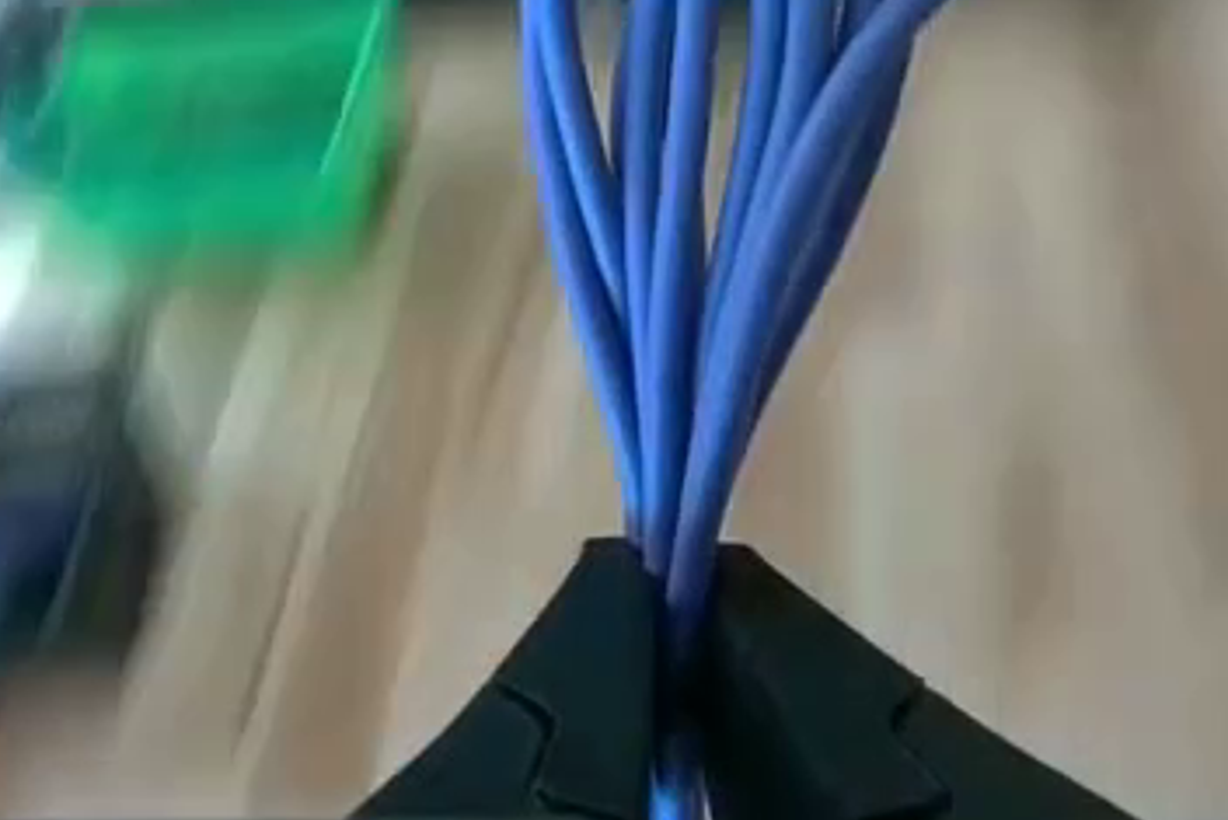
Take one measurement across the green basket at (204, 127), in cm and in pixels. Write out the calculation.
Actual size: about 16.2 cm
Edges: (0, 116), (398, 106)
Apparent size = sqrt((398 - 0)^2 + (116 - 106)^2) = 398 px
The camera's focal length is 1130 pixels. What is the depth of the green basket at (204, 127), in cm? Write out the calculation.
Depth = focal length * actual size / apparent size = 1130 * 16.2 / 398 = 46.0 cm
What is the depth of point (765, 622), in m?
0.086
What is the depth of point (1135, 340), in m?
0.353
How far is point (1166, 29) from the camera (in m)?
0.432
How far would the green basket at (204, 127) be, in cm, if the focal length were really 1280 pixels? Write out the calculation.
Depth = focal length * actual size / apparent size = 1280 * 16.2 / 398 = 52.1 cm
